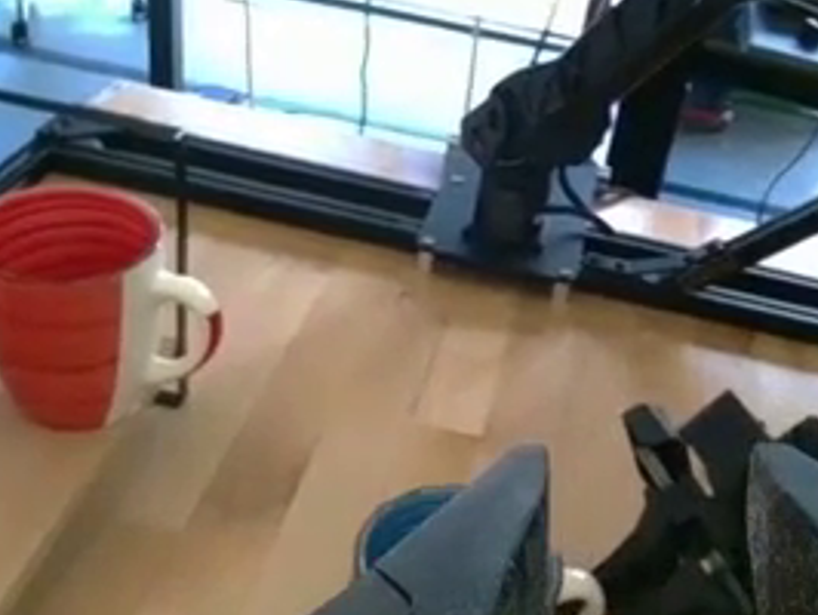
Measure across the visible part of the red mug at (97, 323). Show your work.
Real size ≈ 12.0 cm
Edge pixels: (15, 193), (145, 398)
Size in pixels = √((145 − 15)² + (398 − 193)²) = 243 px
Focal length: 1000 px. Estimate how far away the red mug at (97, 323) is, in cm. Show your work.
Distance from the camera = focal length × real size ÷ size in pixels = 1000 × 12.0 ÷ 243 = 49.4 cm
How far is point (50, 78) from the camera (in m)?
2.670
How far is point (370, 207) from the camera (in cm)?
81.2
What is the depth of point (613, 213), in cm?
87.6
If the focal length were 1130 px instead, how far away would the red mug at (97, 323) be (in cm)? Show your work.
Distance from the camera = focal length × real size ÷ size in pixels = 1130 × 12.0 ÷ 243 = 55.8 cm
